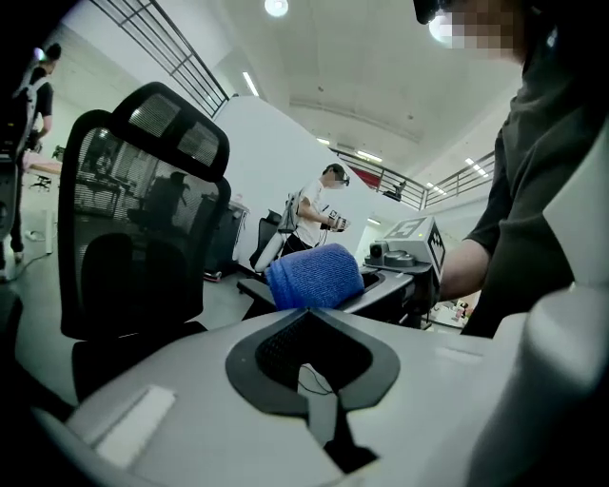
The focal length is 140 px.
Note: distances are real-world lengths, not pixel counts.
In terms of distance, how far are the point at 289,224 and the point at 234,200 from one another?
122.0cm

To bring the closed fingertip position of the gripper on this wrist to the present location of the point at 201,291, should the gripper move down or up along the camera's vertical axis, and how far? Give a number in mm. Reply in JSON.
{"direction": "down", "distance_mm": 149}

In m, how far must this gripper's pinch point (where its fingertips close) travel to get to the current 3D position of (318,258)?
0.041

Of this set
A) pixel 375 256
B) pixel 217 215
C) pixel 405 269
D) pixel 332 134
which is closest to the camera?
pixel 405 269

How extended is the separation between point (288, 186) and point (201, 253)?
2067mm

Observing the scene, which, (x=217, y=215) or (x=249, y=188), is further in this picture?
(x=249, y=188)

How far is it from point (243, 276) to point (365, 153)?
7.397 m

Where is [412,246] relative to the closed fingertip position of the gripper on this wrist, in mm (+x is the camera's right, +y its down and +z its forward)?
(126, -42, 47)

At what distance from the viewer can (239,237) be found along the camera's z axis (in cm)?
206.3

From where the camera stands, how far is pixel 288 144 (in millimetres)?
2330

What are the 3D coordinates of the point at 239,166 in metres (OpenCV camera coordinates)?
(-1.253, -1.344, 2.401)

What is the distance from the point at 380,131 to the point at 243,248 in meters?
6.775

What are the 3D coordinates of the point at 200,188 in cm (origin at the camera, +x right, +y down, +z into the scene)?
(-35.1, -16.5, 40.1)

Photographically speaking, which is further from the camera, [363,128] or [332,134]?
[332,134]

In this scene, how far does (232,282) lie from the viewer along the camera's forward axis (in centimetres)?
187.1

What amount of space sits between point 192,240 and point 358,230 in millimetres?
2156

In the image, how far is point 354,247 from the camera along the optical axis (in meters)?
2.169

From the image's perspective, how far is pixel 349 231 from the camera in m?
2.194

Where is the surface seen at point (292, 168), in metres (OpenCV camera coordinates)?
(-0.228, -1.184, 2.301)

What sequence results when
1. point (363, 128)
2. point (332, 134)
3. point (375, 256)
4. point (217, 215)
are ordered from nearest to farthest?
point (375, 256)
point (217, 215)
point (363, 128)
point (332, 134)

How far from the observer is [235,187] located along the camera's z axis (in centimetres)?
238.1

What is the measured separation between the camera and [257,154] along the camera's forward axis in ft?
7.802

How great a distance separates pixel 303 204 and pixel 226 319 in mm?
1345

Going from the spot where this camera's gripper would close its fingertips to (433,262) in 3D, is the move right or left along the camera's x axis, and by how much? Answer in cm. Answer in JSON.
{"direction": "right", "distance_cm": 14.4}

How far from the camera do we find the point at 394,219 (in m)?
3.863

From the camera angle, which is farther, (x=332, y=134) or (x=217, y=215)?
(x=332, y=134)

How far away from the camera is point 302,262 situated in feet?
0.415
